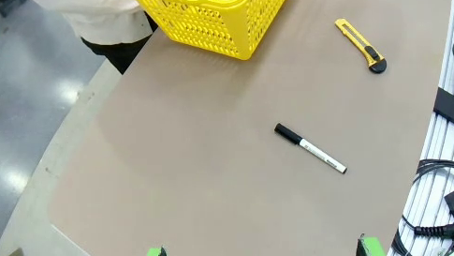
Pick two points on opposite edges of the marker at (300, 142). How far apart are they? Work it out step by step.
True span ≈ 13.4 cm
Endpoints: (276, 127), (345, 170)
Span in pixels = √((345 - 276)² + (170 - 127)²) = 81 px
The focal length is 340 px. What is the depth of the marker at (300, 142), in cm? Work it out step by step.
Distance = focal length · true span / span in pixels = 340 · 13.4 / 81 = 56.2 cm
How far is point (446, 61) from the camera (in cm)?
73.3
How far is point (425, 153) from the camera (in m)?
0.66
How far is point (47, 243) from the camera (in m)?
1.50
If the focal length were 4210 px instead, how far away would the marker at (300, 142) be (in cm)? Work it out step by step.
Distance = focal length · true span / span in pixels = 4210 · 13.4 / 81 = 696.5 cm
